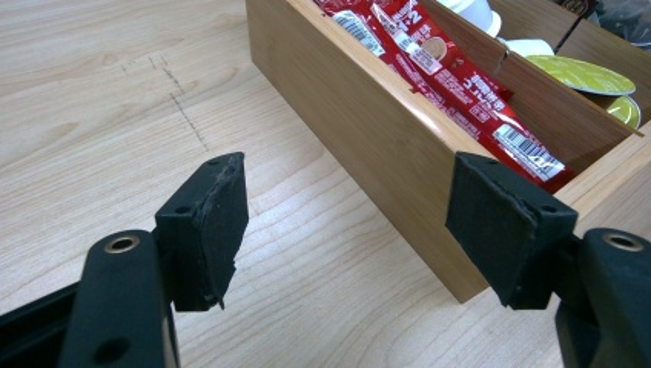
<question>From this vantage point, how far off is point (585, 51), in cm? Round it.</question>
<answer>20 centimetres</answer>
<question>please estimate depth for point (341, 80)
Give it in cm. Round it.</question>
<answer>17 centimetres</answer>
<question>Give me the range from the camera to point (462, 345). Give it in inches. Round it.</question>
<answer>6 inches</answer>
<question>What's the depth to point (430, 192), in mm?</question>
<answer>150 millimetres</answer>
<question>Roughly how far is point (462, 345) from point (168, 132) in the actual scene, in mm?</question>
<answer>211 millimetres</answer>
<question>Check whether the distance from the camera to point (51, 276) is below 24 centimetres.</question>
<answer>Yes</answer>
